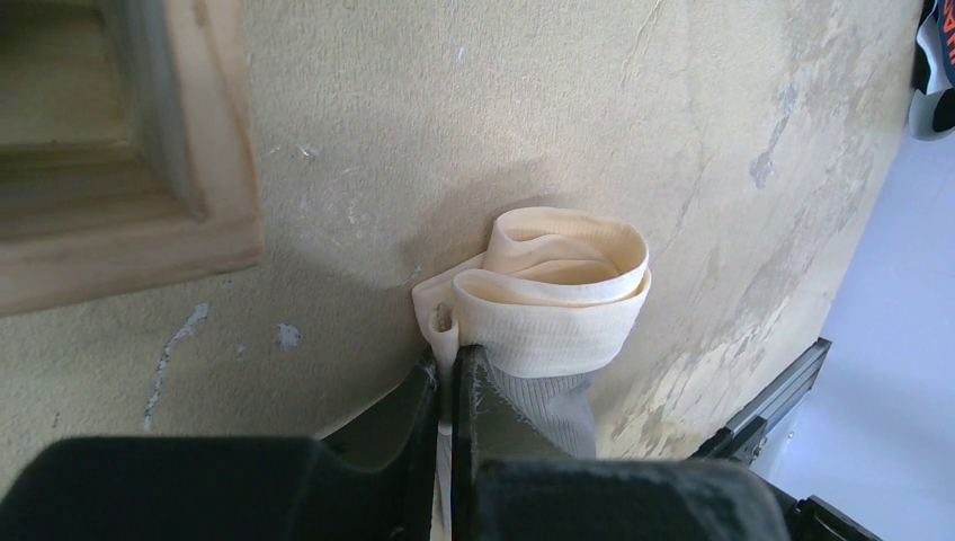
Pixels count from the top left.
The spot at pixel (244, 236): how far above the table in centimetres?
5.0

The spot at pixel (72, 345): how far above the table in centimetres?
0.0

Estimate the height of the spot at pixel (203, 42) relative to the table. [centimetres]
5.0

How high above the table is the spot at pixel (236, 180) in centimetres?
5.0

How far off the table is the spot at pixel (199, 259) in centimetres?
5.0

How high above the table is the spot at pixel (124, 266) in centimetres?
5.0

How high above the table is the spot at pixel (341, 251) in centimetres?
0.0

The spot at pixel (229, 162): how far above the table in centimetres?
5.0

